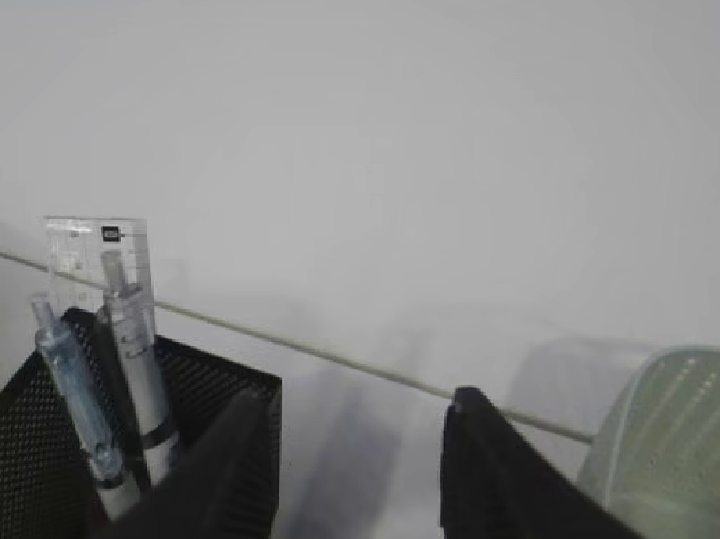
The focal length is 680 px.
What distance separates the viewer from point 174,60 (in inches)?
19.14

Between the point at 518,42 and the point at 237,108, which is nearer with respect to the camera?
the point at 237,108

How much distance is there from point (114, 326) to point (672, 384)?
0.647 ft

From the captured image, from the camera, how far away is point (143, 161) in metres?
0.415

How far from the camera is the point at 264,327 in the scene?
1.129ft

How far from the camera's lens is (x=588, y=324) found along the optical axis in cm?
36.4

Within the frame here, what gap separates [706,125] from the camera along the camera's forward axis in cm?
48.5

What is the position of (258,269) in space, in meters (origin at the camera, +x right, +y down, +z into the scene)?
(-0.055, 0.000, 0.368)

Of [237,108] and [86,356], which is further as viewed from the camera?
[237,108]

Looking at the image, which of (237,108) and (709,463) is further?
(237,108)

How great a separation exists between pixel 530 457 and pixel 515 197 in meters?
0.345

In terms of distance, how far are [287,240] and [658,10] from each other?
41.4cm

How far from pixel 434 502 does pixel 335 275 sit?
0.132 m

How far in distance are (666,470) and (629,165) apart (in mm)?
224

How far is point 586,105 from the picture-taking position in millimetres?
491

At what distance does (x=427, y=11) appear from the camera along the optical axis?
1.830ft

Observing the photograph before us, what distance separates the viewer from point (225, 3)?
54.2cm

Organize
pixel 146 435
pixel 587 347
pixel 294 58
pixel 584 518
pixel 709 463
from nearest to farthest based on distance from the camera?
pixel 584 518 < pixel 146 435 < pixel 709 463 < pixel 587 347 < pixel 294 58

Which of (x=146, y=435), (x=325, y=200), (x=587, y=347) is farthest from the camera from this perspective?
(x=325, y=200)

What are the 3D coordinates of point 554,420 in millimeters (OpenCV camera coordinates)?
(92, 72, 324)

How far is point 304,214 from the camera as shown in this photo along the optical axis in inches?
15.68

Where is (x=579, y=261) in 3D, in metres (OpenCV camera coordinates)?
(0.126, -0.005, 0.393)

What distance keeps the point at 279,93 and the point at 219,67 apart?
2.03 inches
